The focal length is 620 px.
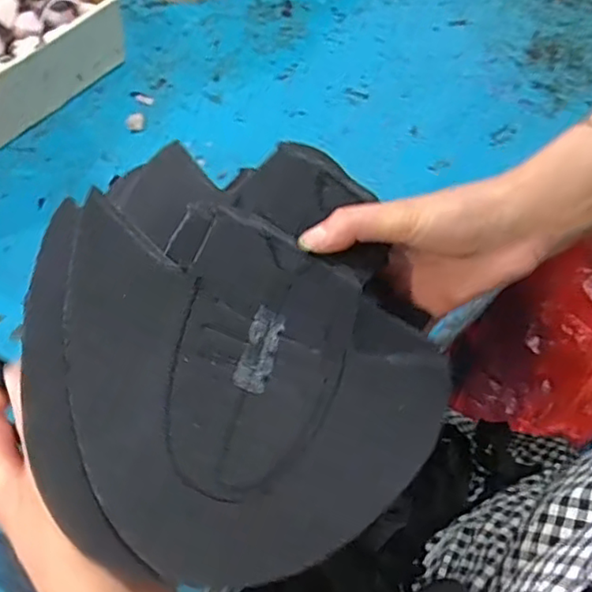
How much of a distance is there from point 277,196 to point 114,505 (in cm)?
19.2

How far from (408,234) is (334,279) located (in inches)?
1.79

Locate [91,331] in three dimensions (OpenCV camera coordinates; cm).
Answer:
(-9.3, 1.7, 26.9)

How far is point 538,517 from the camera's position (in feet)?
1.001

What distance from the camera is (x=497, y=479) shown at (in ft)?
1.731

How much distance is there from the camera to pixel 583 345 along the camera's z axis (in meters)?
0.849

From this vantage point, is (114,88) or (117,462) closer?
(117,462)

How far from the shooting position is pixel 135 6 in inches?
24.62

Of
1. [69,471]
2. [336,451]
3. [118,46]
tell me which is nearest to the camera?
[69,471]

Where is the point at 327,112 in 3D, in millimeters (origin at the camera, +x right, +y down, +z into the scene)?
(24, -162, 575)

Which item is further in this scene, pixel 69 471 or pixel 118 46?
pixel 118 46

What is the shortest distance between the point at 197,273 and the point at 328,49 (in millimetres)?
407

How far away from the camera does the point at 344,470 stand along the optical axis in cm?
27.3

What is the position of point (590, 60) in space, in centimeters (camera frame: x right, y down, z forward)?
(28.5, -22.8, 66.5)

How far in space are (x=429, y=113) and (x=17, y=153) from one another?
14.29 inches

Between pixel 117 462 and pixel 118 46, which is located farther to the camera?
pixel 118 46

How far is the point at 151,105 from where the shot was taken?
545 millimetres

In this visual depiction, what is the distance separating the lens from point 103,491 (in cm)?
23.7

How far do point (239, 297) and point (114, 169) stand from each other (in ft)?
0.860

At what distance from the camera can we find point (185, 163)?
1.231 ft

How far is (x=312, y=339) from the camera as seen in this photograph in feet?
1.015

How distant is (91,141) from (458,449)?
0.412 meters

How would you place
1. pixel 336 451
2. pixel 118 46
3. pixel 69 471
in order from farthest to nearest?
pixel 118 46, pixel 336 451, pixel 69 471
